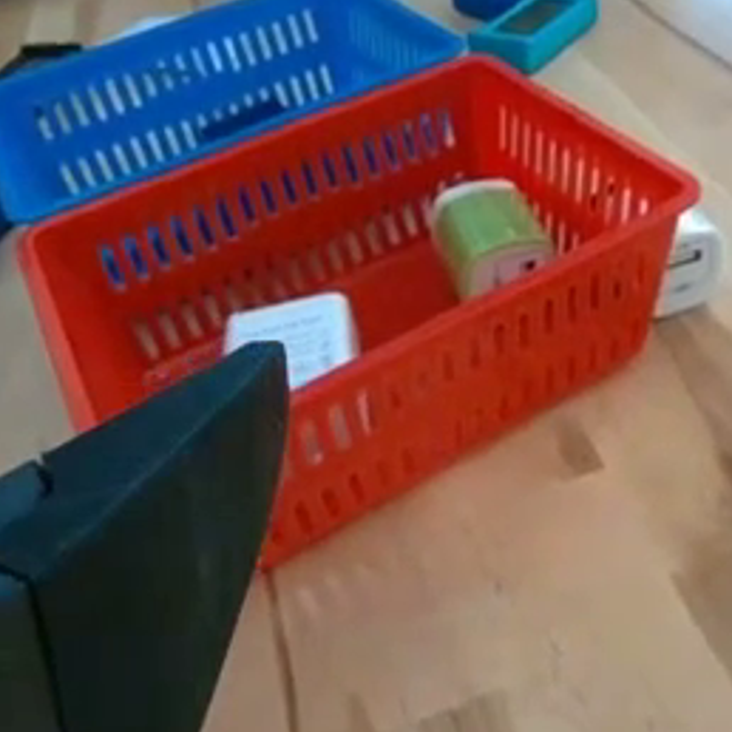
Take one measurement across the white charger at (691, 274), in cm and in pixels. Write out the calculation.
Actual size ~ 3.1 cm
Opposite edges: (681, 311), (708, 216)
Size in pixels = sqrt((708 - 681)**2 + (311 - 216)**2) = 99 px
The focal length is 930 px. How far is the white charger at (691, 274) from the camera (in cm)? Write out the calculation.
Depth = focal length * actual size / size in pixels = 930 * 3.1 / 99 = 29.1 cm
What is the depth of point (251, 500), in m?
0.094
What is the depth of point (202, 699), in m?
0.084
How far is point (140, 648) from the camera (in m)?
0.072
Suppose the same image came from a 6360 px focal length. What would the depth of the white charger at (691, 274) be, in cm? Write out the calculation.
Depth = focal length * actual size / size in pixels = 6360 * 3.1 / 99 = 199.2 cm
